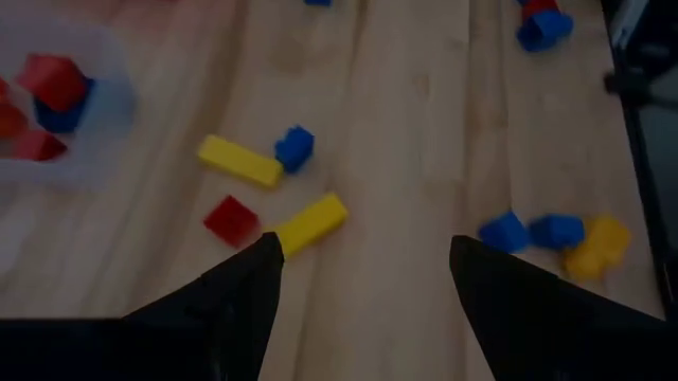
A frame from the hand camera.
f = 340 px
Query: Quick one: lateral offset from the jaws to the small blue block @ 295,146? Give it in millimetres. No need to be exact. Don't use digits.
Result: Left: fifty-one millimetres
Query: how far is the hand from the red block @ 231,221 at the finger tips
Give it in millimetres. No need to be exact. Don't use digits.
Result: One hundred ninety-two millimetres
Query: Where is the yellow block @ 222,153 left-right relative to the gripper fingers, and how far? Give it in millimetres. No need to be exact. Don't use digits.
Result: Left: one hundred sixteen millimetres
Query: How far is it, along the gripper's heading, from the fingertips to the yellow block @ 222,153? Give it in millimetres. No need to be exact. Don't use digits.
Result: Two hundred one millimetres
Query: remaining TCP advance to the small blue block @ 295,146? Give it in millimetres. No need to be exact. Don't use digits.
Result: One hundred ninety-six millimetres
